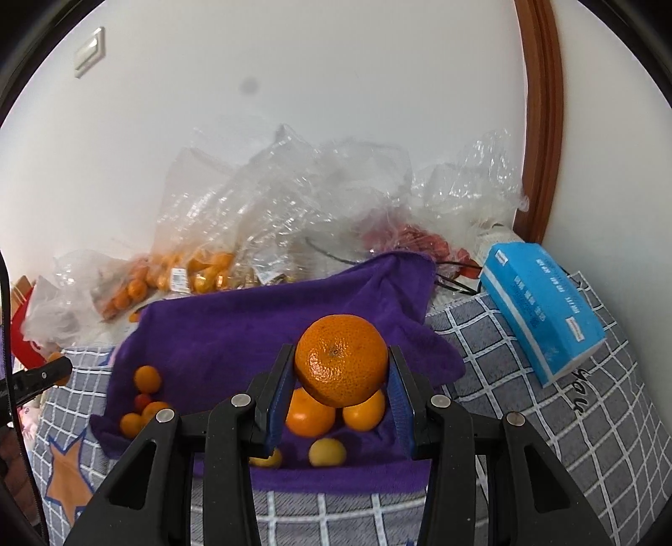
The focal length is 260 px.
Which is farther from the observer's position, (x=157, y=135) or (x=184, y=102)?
(x=157, y=135)

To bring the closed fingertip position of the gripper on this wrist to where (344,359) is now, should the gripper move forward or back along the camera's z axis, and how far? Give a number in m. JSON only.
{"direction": "back", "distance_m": 0.030}

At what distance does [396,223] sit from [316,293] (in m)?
0.123

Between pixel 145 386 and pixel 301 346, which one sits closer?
pixel 301 346

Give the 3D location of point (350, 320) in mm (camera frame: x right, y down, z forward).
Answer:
(4, 15, 113)

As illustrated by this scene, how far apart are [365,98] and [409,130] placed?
3.34 inches

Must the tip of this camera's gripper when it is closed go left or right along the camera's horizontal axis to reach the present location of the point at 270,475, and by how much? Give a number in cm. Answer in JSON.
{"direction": "left", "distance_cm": 5.0}

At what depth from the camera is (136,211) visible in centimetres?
35.7

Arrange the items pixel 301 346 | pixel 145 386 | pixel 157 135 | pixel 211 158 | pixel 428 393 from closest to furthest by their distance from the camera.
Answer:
pixel 428 393, pixel 301 346, pixel 145 386, pixel 211 158, pixel 157 135

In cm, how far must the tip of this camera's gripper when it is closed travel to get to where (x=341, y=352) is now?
3.0

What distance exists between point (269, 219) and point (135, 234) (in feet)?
1.059

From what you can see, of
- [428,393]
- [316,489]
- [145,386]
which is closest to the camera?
[428,393]

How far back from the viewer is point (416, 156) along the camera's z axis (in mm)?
364

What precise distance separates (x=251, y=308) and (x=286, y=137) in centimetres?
24.8

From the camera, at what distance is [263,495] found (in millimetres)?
153

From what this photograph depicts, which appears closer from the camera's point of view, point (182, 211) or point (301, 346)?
point (301, 346)

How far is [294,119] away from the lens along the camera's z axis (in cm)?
31.7

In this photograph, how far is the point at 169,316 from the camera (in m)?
0.290

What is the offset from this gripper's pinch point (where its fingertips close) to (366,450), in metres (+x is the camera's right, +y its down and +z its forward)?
(0.019, 0.094, 0.046)

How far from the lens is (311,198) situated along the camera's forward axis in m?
0.276

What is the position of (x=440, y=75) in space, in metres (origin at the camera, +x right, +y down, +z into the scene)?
(0.154, -0.327, 0.279)

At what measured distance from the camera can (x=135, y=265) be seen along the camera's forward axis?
366 mm

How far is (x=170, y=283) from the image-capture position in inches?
14.07

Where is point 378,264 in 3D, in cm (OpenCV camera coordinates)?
(4.4, -2.5, 30.0)

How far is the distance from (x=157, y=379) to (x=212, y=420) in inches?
9.54

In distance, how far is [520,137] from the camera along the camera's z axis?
33.8cm

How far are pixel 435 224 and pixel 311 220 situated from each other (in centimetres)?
18.1
